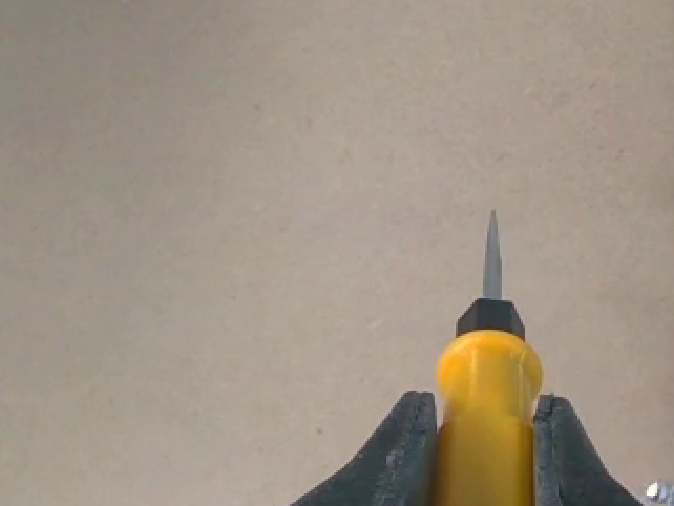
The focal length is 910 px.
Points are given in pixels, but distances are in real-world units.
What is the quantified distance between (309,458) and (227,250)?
8.0cm

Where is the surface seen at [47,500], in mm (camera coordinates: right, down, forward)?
(-105, 93, 362)

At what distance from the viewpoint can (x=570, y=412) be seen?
128 millimetres

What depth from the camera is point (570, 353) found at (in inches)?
10.93

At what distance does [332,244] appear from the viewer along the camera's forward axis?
31.9 centimetres

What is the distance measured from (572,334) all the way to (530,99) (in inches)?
3.08

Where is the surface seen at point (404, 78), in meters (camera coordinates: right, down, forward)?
(0.024, -0.059, 0.316)

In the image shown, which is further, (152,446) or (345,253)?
(152,446)

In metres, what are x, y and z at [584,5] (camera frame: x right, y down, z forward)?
(0.080, -0.081, 0.290)

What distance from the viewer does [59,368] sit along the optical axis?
36.7 cm

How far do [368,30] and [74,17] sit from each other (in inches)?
4.97

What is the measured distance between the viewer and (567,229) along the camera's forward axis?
0.283 metres

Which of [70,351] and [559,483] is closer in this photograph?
[559,483]

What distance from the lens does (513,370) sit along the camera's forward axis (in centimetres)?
13.5

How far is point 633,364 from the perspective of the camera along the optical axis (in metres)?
0.268

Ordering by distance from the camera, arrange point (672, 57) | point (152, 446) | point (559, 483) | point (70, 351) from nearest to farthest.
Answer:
point (559, 483) < point (672, 57) < point (152, 446) < point (70, 351)

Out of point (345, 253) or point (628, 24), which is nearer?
point (628, 24)

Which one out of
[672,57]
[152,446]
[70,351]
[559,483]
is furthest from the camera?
[70,351]

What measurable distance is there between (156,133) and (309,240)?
77mm

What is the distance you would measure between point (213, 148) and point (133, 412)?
10.0 cm

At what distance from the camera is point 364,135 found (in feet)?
1.049

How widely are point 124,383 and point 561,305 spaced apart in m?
0.165

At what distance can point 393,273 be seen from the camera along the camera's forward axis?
308 mm
